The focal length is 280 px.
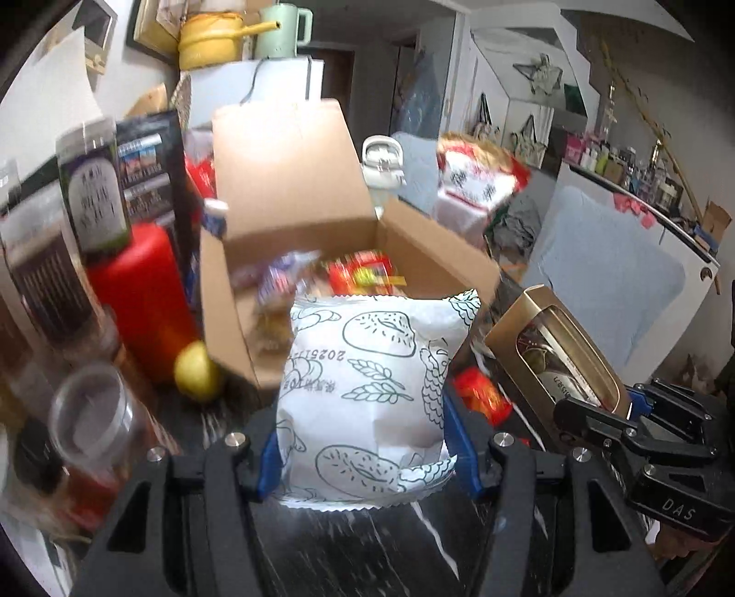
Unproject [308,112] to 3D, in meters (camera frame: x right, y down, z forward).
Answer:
(-0.100, -0.344, 0.395)

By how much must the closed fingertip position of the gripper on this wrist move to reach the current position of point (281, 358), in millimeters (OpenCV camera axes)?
(-94, 18, 169)

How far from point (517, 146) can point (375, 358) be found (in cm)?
267.6

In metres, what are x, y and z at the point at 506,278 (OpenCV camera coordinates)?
(0.148, -0.034, 0.273)

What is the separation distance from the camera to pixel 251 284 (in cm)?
38.1

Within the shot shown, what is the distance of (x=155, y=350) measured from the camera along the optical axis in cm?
21.8

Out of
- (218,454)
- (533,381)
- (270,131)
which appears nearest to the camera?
(218,454)

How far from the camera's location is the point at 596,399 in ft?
0.361

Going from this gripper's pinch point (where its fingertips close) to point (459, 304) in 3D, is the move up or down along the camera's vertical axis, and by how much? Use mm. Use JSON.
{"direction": "up", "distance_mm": 37}

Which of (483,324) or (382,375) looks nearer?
(382,375)

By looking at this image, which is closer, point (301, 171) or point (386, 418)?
point (386, 418)

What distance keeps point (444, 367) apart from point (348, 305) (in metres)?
0.043

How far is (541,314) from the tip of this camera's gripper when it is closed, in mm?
104

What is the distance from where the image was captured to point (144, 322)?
0.197 meters

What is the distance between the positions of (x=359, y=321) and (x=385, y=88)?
3467mm

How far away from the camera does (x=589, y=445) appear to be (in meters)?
0.105

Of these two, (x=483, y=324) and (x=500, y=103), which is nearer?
(x=483, y=324)

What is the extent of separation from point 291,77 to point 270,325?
0.929 metres

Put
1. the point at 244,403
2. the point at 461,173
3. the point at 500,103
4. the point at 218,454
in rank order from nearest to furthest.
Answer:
the point at 218,454
the point at 244,403
the point at 461,173
the point at 500,103

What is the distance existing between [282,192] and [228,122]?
16.9 cm

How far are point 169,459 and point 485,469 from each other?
3.74 inches

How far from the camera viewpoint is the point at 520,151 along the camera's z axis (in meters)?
1.926

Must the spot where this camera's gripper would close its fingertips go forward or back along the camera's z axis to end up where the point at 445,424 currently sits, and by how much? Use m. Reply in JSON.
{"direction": "back", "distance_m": 0.037}

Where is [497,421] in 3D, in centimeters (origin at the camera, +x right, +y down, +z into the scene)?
(12.9, 11.0, 24.2)

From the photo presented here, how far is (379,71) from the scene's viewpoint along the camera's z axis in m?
2.426

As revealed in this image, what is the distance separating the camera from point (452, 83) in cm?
142.5

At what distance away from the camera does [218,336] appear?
177mm
